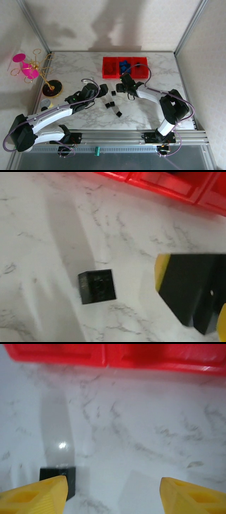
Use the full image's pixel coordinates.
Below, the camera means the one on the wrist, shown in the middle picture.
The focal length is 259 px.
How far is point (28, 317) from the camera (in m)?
0.240
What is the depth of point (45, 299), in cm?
25.2
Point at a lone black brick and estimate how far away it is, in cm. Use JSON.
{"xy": [97, 286], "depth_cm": 25.9}
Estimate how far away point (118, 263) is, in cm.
30.8
